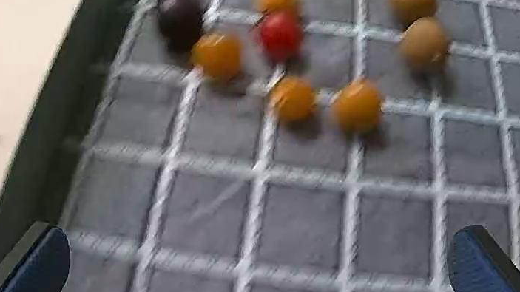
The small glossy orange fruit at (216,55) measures 0.023m across.
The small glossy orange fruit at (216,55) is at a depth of 0.206m.
